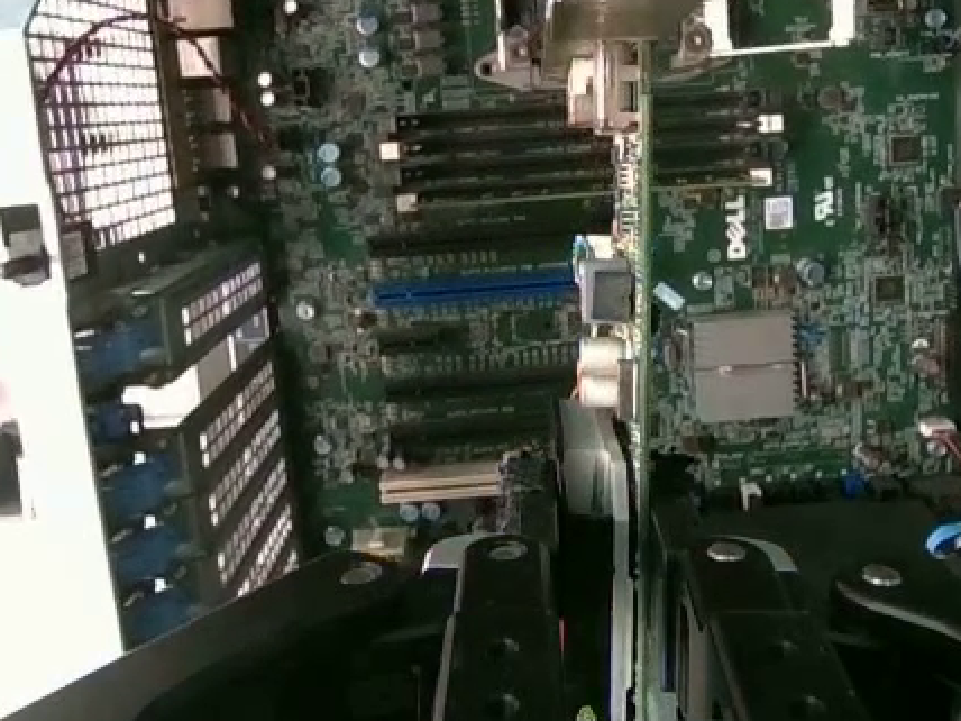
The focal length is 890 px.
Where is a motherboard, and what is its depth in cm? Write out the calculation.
Pixel: (701, 254)
Endpoints: (261, 156), (952, 132)
Size in pixels = sqrt((952 - 261)^2 + (156 - 132)^2) = 691 px
Real size: about 28.2 cm
Depth = focal length * real size / size in pixels = 890 * 28.2 / 691 = 36.3 cm
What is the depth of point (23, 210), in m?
0.210
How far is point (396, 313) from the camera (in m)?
0.368
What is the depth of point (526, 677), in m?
0.078
